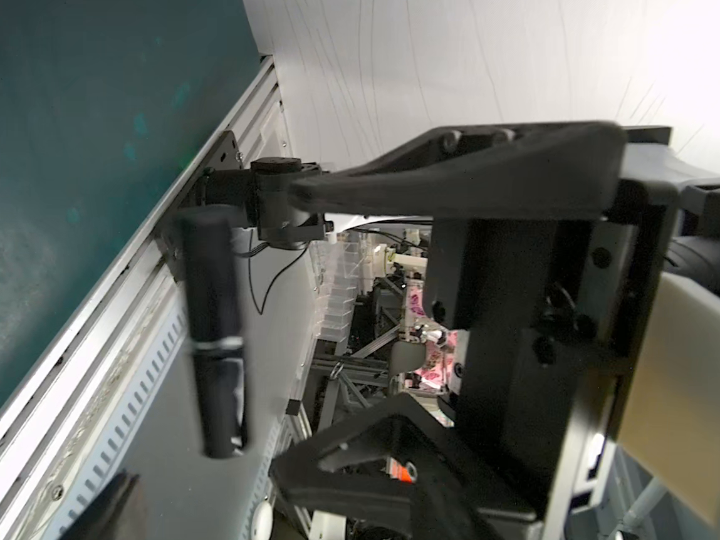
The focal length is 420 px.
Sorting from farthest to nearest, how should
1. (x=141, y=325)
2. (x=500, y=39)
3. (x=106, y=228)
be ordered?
1. (x=500, y=39)
2. (x=141, y=325)
3. (x=106, y=228)

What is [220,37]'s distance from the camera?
0.48m

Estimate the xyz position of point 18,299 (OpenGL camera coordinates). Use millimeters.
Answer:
(-227, -19, -243)

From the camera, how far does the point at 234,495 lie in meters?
0.58

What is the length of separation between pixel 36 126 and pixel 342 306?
0.82 metres

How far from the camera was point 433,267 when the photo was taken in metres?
0.17

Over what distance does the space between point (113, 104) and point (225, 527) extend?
523 mm

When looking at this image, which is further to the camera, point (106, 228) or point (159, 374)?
point (159, 374)

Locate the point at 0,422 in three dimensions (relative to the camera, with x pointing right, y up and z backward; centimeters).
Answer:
(-23.2, -9.3, -23.5)

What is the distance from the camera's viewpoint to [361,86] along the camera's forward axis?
2.212 ft

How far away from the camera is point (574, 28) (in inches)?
23.74

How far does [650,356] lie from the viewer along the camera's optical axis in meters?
0.14

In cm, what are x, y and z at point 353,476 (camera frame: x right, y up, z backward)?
(-0.4, -6.8, -15.2)

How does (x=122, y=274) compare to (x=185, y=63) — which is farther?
(x=185, y=63)

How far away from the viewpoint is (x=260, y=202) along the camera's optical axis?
44.0 centimetres

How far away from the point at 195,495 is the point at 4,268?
353 mm

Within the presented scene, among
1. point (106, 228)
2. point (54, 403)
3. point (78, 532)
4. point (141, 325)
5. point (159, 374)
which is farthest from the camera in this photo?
point (159, 374)

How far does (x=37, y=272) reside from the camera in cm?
25.5

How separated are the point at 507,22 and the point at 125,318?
0.59 meters

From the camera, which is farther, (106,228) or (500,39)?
(500,39)

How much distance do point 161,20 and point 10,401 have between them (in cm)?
33.8

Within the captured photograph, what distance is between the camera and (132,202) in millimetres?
346

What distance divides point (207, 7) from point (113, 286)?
32.4 centimetres
